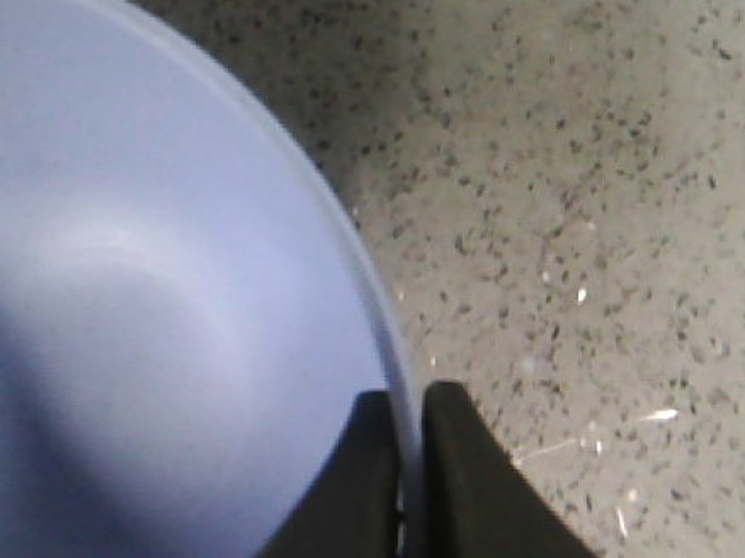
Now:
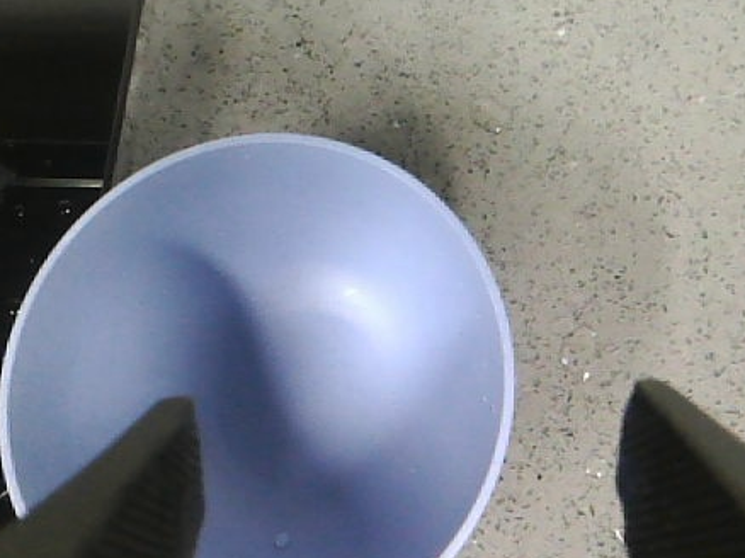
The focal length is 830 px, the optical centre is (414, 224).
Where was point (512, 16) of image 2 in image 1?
out of view
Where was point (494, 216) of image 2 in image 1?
[430, 35]
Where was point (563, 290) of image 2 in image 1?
[546, 158]
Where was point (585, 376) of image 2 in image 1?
[581, 297]
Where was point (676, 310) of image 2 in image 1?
[730, 185]
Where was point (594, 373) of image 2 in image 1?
[594, 292]
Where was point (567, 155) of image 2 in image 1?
out of view
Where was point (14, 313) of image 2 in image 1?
out of view
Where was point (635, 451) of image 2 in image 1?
on the gripper
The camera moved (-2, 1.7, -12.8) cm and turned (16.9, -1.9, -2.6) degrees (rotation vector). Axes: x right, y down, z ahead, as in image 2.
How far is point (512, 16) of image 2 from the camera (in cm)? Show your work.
Match in image 1: out of view, so can't triangulate
Depth ≈ 35.0 cm
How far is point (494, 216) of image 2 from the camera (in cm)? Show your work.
Match in image 1: (430, 35)
Lens distortion: small
Without the rotation = (430, 35) rotated by (-16.9, 1.9, 2.6) degrees = (460, 284)
Disparity in y = 284 − 216 = 68 px
Pixels from centre = 284 − 224 = 60 px
Depth = (focal length × move down − pixels from centre × move ahead) / disparity = (830 × 1.7 − 60 × (-12.8)) / 68 = (1411 − (-768)) / 68 = 2179 / 68 = 32.0 cm
